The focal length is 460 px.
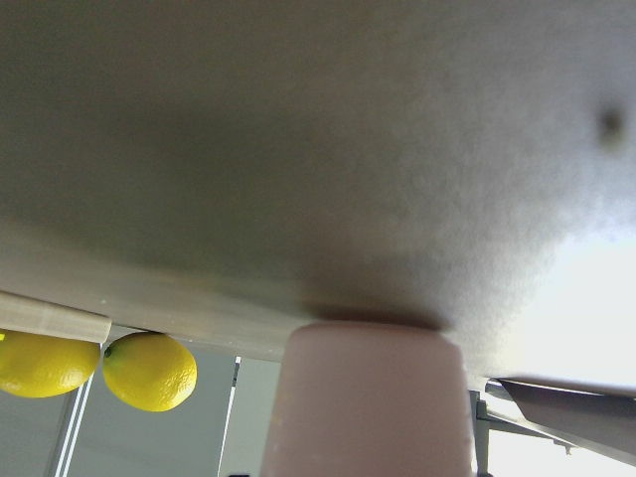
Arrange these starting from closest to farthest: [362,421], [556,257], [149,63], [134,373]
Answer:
[149,63], [556,257], [362,421], [134,373]

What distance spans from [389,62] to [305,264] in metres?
0.06

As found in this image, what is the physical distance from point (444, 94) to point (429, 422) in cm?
12.5

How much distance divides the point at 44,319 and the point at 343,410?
0.652 feet

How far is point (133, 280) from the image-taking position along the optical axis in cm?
13.5

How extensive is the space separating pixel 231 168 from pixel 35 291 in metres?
0.20

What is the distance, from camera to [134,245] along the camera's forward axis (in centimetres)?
9.1

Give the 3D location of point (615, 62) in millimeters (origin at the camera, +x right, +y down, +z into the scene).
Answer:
(17, -10, 27)

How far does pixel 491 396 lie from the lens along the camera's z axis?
364 mm

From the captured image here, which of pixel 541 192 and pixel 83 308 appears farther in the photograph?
pixel 83 308

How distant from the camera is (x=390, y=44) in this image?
0.03 m

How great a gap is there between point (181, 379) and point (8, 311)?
7.32 inches

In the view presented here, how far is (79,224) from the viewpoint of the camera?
8.1 centimetres

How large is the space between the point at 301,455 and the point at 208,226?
92 mm

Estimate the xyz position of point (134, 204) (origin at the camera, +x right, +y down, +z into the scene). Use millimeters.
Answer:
(-26, -5, 66)

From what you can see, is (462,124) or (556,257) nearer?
(462,124)

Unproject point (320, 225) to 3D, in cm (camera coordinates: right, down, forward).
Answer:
(0.0, -0.2, 6.3)

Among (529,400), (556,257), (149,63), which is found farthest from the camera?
(529,400)

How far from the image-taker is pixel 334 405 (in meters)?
0.14

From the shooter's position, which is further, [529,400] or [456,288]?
[529,400]

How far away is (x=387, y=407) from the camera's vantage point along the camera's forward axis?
0.14 m

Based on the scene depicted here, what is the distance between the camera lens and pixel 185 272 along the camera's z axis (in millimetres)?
111

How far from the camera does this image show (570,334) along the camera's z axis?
0.12 m
